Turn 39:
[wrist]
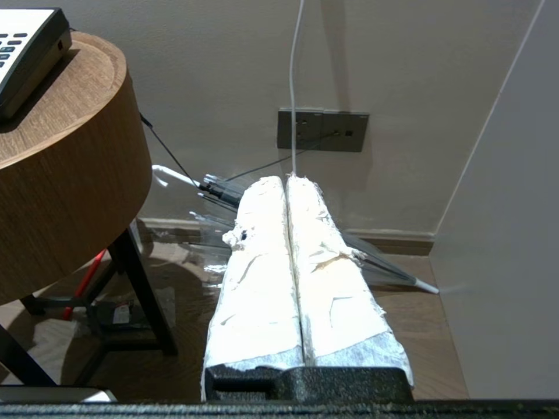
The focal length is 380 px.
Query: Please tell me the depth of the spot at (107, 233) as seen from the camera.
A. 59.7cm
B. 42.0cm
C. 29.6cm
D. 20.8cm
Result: B. 42.0cm
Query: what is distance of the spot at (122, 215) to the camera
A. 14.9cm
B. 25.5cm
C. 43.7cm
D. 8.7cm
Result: C. 43.7cm
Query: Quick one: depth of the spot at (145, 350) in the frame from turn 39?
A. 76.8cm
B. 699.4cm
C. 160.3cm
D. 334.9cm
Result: A. 76.8cm
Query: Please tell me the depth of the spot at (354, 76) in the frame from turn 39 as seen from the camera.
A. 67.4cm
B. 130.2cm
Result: A. 67.4cm
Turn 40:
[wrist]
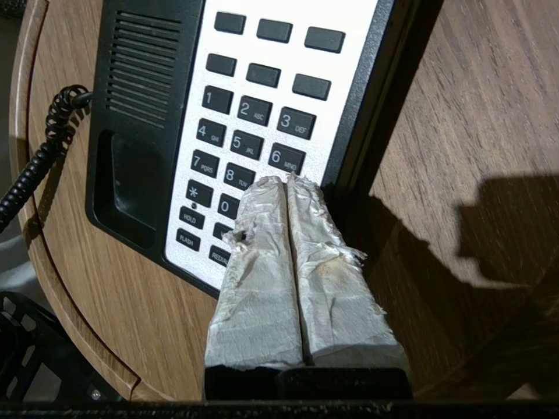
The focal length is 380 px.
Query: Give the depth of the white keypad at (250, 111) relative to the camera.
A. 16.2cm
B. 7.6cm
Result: A. 16.2cm
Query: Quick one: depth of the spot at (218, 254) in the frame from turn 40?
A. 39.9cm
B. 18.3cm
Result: B. 18.3cm
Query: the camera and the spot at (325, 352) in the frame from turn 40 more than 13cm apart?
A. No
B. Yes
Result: A. No
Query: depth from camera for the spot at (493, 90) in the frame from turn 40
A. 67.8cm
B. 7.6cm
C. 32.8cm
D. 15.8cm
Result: D. 15.8cm
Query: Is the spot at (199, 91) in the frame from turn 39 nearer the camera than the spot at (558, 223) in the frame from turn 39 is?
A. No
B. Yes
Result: A. No
